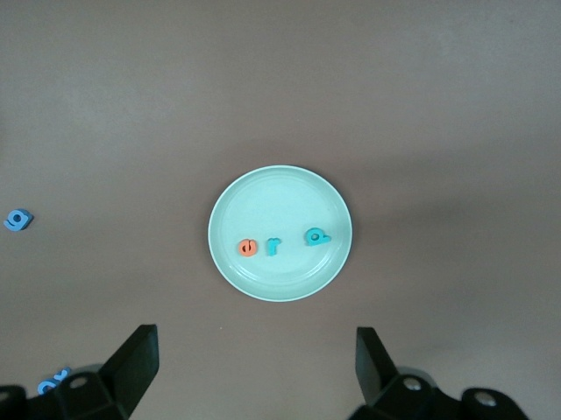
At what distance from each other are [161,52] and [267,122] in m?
0.159

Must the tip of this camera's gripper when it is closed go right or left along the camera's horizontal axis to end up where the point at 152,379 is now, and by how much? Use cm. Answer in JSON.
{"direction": "left", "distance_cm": 4.4}

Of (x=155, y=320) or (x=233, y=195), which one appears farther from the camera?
(x=155, y=320)

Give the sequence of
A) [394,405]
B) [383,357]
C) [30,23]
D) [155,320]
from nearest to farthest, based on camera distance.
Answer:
[394,405] < [383,357] < [30,23] < [155,320]

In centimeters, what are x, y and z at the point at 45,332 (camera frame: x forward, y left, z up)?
(52.4, 37.0, -18.9)

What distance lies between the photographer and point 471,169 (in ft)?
1.580

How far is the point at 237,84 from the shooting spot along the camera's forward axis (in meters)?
0.441

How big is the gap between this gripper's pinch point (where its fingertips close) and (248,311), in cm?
37.9

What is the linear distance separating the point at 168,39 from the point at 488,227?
519 millimetres

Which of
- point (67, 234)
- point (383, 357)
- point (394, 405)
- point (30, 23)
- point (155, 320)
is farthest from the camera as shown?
point (155, 320)

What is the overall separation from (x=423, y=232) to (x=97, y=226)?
0.476 metres

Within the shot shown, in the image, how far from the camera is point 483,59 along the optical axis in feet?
1.456

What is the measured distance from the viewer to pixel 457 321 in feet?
1.789

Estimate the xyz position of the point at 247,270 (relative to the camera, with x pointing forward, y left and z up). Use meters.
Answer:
(0.503, 0.052, -0.088)

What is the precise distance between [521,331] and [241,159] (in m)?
0.531

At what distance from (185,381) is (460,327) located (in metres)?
0.460

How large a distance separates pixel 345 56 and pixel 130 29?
0.901 feet

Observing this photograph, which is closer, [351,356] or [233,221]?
[233,221]

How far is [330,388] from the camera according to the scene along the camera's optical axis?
57.0cm

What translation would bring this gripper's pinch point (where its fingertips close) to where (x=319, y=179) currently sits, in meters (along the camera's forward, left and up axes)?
(0.296, -0.061, 0.102)

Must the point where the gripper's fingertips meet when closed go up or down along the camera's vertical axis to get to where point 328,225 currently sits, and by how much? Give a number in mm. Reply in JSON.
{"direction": "up", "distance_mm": 40}

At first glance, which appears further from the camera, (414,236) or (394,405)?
(414,236)

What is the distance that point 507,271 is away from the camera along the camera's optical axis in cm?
52.5

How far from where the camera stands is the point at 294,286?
50.6 cm

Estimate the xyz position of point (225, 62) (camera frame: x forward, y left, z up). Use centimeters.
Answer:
(43.4, 7.3, 19.2)

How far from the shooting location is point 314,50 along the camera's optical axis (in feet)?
1.424

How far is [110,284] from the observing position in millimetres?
507
